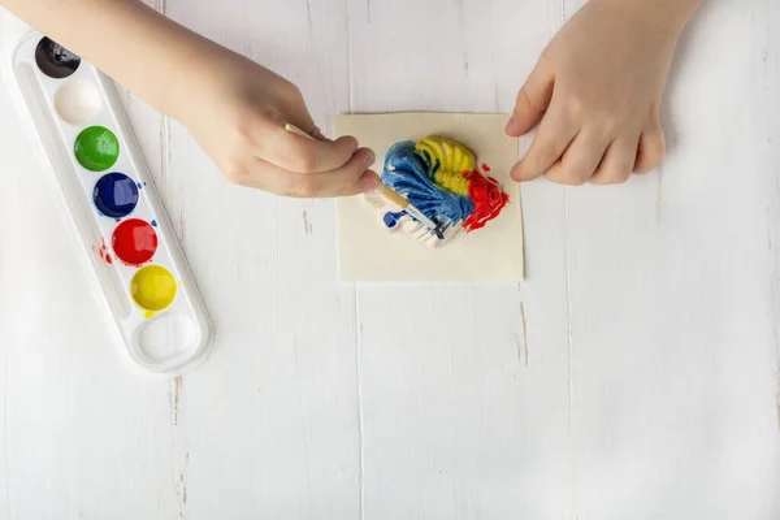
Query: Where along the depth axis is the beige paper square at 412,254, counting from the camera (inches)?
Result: About 21.1 inches.
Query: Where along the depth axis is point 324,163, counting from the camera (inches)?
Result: About 17.4 inches.
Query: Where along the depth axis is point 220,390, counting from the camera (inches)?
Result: About 21.4 inches.
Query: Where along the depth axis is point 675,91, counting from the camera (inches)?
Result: About 21.2 inches.
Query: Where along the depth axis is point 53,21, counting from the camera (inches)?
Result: About 18.7 inches.
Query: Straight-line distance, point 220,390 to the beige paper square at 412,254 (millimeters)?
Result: About 133 millimeters, straight-line.
